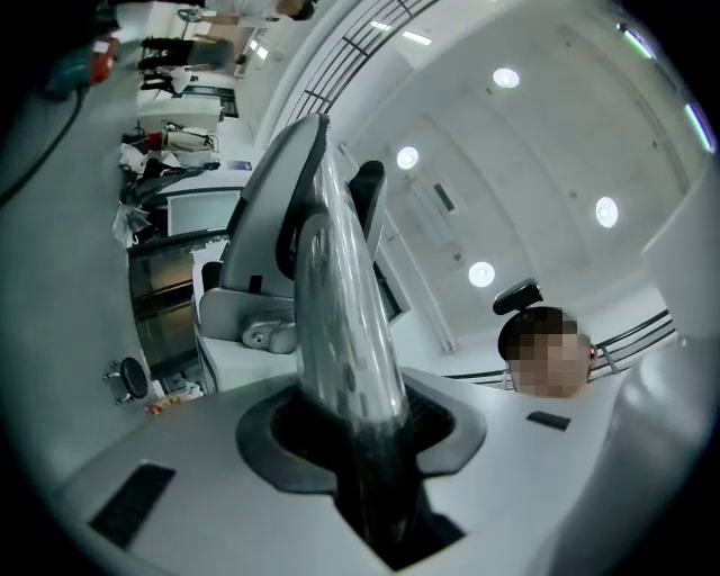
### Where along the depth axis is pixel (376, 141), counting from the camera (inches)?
Around 165.2 inches

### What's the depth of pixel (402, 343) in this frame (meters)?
Around 3.416 meters

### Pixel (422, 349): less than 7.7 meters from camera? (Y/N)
Y

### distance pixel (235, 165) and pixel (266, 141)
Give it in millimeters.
Around 1060 millimeters

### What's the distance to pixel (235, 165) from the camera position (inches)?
Around 94.1 inches

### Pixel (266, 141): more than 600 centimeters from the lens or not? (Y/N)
N

